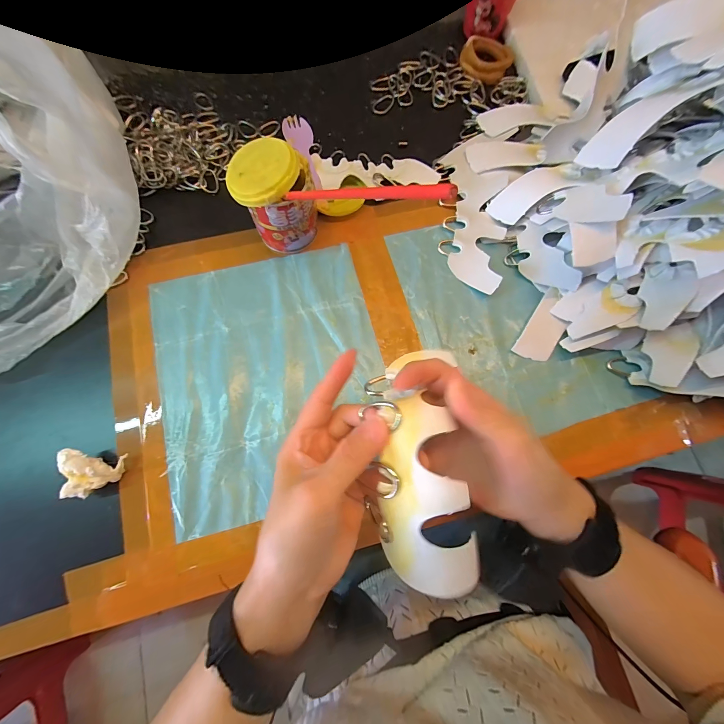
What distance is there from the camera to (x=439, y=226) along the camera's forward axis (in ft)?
1.12

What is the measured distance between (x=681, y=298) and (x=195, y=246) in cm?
45.4

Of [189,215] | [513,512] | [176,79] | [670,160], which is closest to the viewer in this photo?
[513,512]

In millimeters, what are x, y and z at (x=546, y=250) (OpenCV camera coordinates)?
(188, -113, 312)

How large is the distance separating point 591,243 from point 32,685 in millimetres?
1333

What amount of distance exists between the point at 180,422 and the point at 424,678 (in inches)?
12.13

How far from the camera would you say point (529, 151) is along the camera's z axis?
32.9 centimetres

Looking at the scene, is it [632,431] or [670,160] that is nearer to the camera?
[670,160]

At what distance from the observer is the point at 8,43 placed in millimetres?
226

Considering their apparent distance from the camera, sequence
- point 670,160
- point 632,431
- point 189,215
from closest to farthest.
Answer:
1. point 670,160
2. point 632,431
3. point 189,215

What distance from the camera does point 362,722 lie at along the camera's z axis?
23.1 cm

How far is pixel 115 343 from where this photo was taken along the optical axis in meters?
0.30

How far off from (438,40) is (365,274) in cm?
36.4

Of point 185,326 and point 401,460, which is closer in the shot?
point 401,460

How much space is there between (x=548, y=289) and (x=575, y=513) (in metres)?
0.22

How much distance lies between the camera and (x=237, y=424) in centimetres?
28.4

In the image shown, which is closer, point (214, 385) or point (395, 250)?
point (214, 385)

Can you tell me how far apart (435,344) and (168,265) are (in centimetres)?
29.1

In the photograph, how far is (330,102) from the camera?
1.257 ft

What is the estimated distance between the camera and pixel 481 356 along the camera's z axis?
1.003ft

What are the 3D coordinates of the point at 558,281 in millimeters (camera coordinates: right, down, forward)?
(198, -81, 309)

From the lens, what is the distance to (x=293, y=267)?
32.5 centimetres

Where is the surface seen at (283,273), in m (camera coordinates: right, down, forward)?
(-0.082, -0.093, 0.322)
